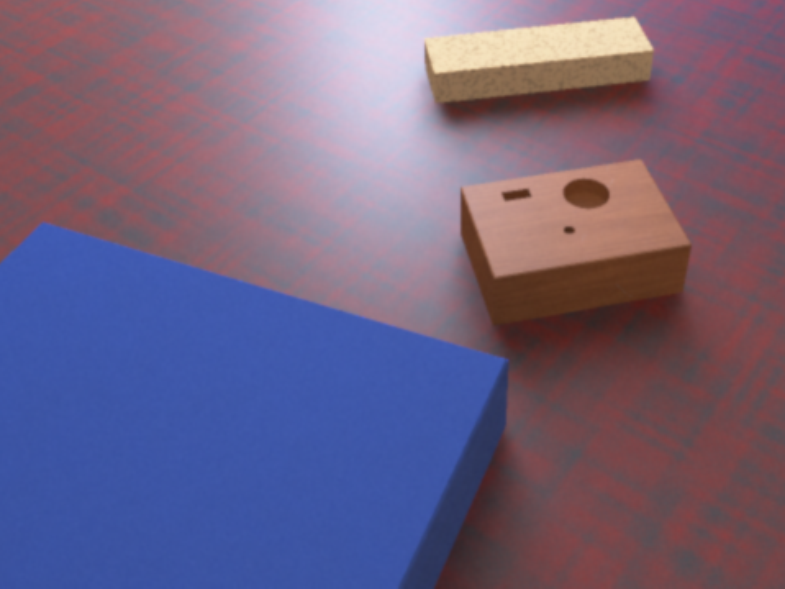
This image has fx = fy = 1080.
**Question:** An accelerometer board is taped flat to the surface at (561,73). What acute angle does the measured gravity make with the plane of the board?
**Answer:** 0 deg.

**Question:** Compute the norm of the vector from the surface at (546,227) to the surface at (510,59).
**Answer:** 5in.

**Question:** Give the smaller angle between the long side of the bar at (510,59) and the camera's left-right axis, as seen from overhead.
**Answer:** 8 deg.

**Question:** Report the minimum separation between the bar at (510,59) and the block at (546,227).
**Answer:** 3in.

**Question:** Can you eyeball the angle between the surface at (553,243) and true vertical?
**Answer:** 90 deg.

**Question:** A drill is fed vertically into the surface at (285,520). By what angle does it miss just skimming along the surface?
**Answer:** 90 deg.

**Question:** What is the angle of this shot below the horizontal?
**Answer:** 46 deg.

